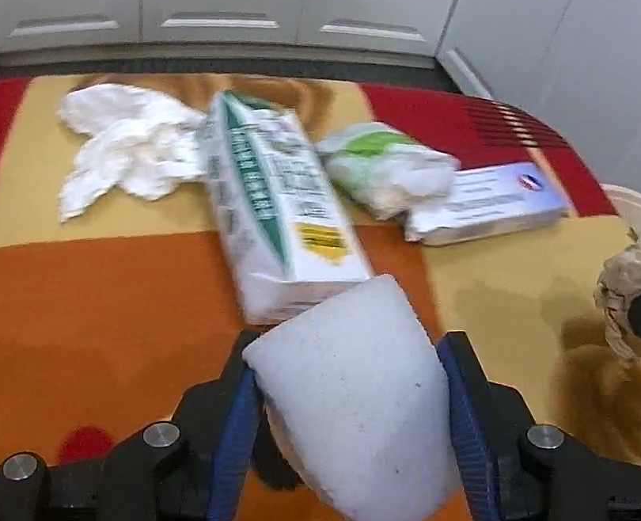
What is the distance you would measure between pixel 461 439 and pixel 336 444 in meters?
0.03

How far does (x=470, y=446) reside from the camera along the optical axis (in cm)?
8.4

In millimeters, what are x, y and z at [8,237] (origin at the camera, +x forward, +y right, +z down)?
(224, -169, -9)

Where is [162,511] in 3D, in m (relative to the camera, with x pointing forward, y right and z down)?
(0.066, -0.025, 0.039)

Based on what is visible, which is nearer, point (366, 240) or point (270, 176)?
point (270, 176)

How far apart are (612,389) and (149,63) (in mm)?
1367

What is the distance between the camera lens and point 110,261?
0.23 m

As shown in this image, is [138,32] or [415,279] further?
[138,32]

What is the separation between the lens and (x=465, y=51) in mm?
1313

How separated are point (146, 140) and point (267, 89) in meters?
0.12

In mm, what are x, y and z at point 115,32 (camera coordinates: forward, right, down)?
(1167, -584, -620)

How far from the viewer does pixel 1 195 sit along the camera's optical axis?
23.9cm

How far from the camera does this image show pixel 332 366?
4.10 inches

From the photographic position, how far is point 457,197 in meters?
0.27

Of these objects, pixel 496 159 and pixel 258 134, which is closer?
pixel 258 134

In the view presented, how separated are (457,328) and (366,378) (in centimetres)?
14.8

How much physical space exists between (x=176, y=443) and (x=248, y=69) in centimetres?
137.5

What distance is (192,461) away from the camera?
2.98 inches

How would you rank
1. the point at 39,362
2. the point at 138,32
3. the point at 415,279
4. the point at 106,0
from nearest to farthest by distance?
1. the point at 39,362
2. the point at 415,279
3. the point at 106,0
4. the point at 138,32

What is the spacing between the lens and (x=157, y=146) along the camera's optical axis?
9.90 inches

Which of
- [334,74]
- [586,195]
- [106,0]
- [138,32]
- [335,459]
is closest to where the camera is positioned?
[335,459]

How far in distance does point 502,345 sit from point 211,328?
0.14 metres

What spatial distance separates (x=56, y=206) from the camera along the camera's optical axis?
9.55 inches
